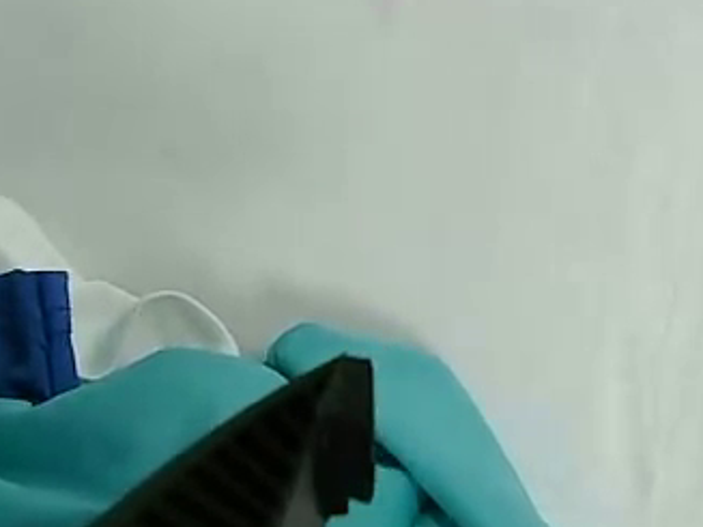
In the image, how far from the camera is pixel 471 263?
286mm

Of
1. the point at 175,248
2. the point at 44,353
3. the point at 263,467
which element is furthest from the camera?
the point at 175,248

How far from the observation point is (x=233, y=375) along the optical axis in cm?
22.6

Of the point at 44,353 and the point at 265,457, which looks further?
the point at 44,353

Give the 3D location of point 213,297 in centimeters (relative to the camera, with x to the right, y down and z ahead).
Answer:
(-4.3, 1.1, 30.6)

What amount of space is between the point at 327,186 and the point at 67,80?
98 millimetres

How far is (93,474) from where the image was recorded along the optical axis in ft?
0.70

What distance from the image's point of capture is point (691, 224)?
27.1 cm

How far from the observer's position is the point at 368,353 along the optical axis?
10.28 inches

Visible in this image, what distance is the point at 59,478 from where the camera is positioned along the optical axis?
21.4 cm

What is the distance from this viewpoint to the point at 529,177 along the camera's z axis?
28.5cm

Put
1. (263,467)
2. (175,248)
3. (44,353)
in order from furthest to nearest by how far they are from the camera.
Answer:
(175,248) > (44,353) > (263,467)

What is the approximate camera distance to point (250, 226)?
306 mm

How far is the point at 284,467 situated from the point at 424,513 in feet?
0.47

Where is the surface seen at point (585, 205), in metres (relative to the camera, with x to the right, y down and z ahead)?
(0.069, -0.017, 0.280)

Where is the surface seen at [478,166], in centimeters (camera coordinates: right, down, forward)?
(3.8, -2.9, 28.9)

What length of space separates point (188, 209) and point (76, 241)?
0.128 feet

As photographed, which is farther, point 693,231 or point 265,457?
point 693,231

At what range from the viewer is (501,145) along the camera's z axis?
0.29 metres

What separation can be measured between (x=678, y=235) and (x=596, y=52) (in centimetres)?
6.0

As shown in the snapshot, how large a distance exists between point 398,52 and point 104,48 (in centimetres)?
10.0

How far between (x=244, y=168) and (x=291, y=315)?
0.05 metres
